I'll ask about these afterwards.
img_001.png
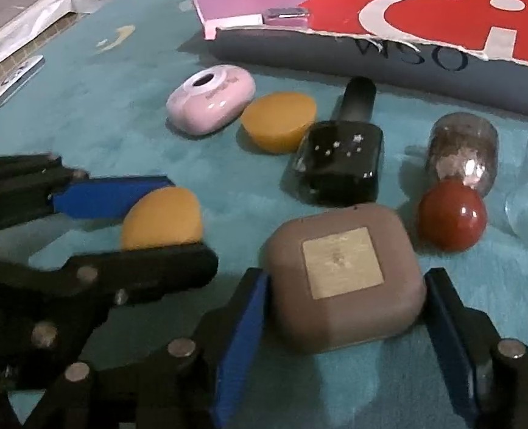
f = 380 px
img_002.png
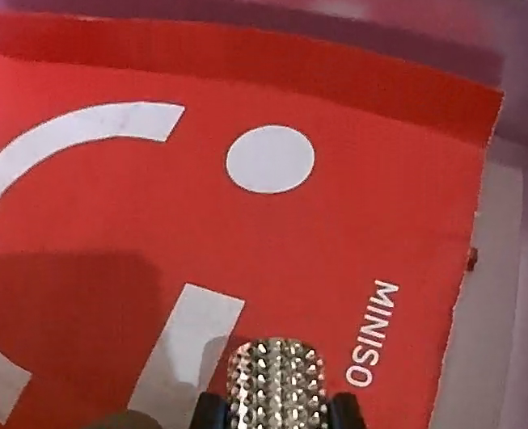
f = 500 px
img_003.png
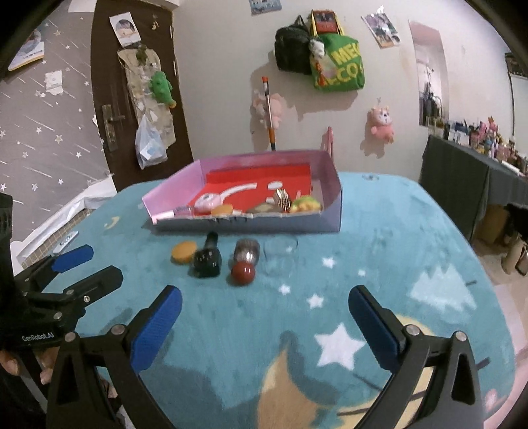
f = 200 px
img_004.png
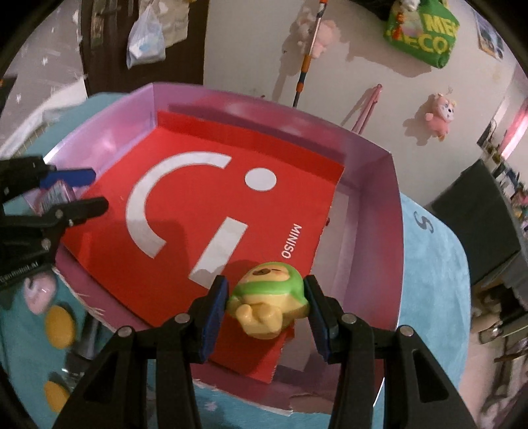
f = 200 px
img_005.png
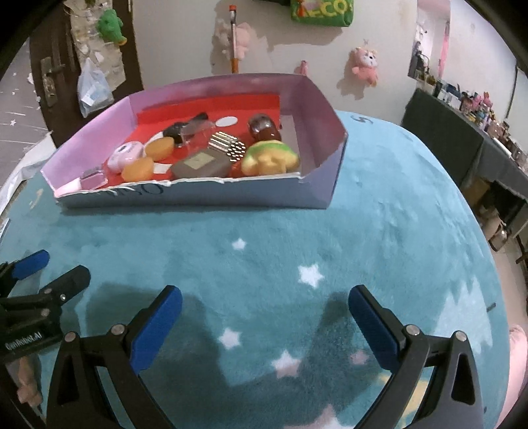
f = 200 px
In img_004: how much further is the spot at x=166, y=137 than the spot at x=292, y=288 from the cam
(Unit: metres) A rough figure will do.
The spot at x=166, y=137 sits 0.13 metres further back.
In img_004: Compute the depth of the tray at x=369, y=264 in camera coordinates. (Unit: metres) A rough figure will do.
Around 0.14 metres.
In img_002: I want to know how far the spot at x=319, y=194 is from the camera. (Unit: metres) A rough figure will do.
Roughly 0.17 metres from the viewpoint.
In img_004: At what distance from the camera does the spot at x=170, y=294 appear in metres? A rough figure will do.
About 0.13 metres.
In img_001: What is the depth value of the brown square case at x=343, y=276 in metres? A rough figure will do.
Maybe 0.11 metres.
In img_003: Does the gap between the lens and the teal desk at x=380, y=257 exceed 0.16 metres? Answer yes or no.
yes
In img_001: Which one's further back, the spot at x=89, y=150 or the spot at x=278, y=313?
the spot at x=89, y=150
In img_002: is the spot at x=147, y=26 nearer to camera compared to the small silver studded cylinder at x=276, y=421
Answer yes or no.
no
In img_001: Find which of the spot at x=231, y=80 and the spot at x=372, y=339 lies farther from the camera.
The more distant is the spot at x=231, y=80.
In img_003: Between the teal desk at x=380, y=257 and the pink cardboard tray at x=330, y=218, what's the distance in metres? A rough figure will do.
Roughly 0.08 metres.
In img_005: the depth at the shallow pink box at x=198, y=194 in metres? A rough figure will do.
About 0.14 metres from the camera.
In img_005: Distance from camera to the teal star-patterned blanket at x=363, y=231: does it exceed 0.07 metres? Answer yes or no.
yes
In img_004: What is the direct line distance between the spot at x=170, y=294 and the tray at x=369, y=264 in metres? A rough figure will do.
0.15 metres or so.
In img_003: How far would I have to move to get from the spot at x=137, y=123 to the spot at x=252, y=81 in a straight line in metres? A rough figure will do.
Best guess: 0.79 metres.
